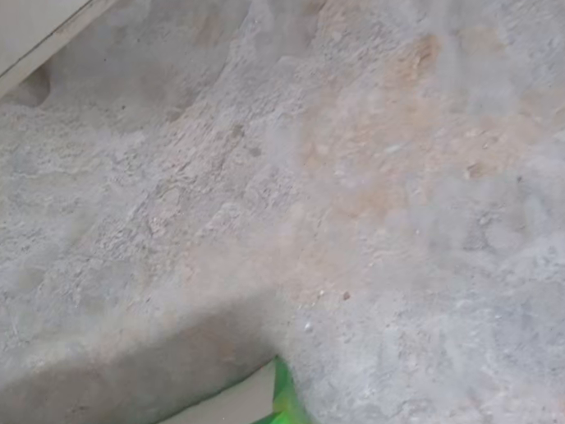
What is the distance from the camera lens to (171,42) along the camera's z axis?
0.889 ft

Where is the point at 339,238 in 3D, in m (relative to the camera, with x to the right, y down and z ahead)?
(0.026, 0.011, 0.280)

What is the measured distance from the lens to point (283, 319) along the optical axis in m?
0.28

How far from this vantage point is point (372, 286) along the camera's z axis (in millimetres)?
281

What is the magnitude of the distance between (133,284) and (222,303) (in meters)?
0.04

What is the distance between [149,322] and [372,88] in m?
0.16

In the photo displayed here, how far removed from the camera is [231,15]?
0.27 metres

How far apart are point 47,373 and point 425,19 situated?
252 mm

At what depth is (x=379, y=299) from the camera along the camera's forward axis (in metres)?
0.28

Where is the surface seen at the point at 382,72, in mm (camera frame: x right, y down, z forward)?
(48, -66, 275)

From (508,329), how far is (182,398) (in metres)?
0.16

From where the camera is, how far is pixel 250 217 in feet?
0.91

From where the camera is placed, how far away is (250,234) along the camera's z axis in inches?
10.95

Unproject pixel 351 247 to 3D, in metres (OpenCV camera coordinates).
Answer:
(0.032, 0.015, 0.280)

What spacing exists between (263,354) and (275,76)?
12.9 cm

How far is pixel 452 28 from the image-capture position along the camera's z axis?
27.5cm

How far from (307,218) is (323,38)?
3.35 inches

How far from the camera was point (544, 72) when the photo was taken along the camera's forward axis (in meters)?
0.28
